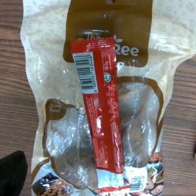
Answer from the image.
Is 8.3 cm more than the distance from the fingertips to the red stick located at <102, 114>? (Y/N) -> Y
